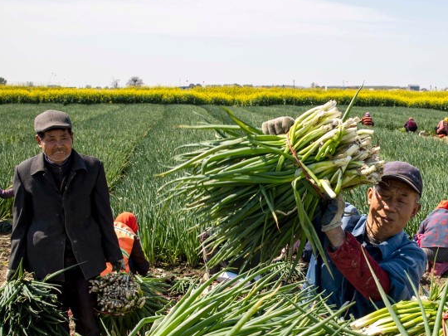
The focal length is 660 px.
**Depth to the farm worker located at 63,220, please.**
14.5 feet

